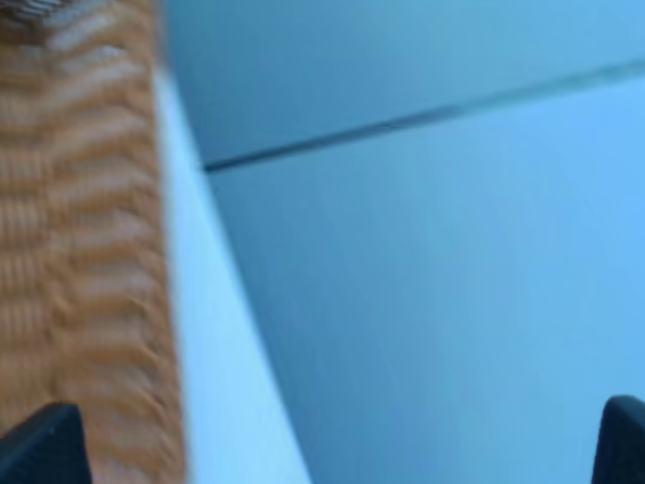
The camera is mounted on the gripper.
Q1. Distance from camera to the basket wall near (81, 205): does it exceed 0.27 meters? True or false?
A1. true

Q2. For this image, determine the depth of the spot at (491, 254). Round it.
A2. 53 centimeters, roughly.

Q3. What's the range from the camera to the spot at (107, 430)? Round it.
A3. It's roughly 34 centimeters from the lens.

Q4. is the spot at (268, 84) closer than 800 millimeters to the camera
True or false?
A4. true

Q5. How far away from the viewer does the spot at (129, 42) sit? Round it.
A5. Maybe 34 centimeters.

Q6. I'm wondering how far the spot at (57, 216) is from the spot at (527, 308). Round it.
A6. It's about 35 centimeters.

